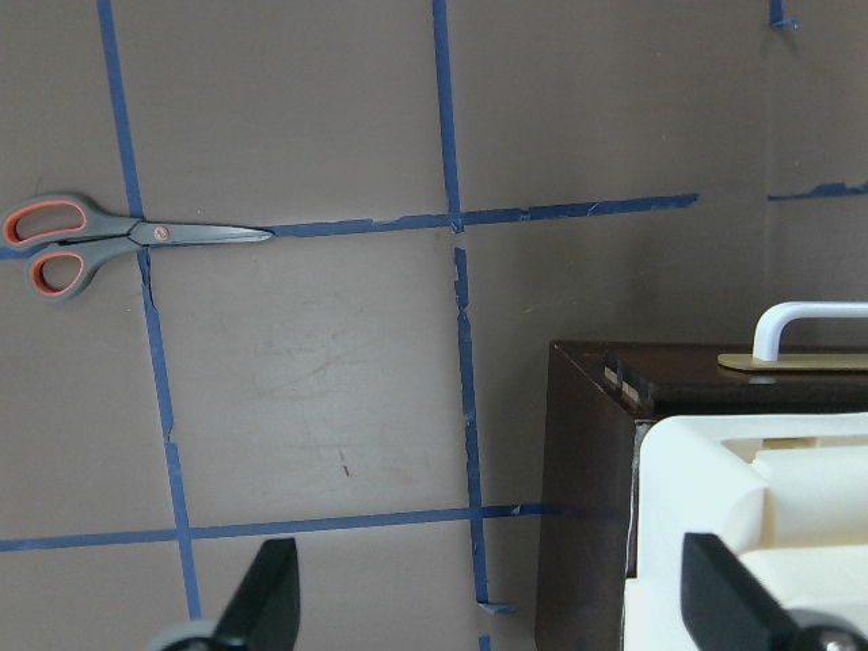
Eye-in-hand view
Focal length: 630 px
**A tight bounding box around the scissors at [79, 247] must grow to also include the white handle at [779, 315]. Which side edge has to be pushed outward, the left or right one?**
right

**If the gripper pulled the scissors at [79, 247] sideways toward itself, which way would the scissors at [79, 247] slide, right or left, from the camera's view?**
right

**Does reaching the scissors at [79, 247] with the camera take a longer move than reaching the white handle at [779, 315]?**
yes

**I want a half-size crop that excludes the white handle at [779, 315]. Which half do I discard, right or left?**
right

